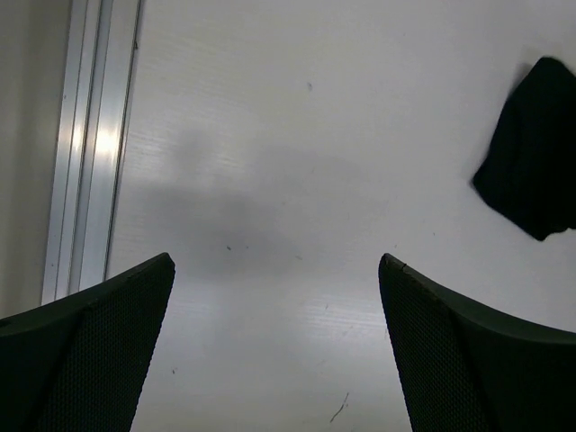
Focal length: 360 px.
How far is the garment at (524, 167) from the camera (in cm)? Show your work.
True span ≈ 17.9 cm
Endpoints: (524, 78), (524, 229)
Apparent span = 229 - 78 = 151 px
Depth = focal length × true span / apparent span = 360 × 17.9 / 151 = 42.7 cm
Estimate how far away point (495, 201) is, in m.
0.417
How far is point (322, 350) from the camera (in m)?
0.394
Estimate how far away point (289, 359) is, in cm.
38.4
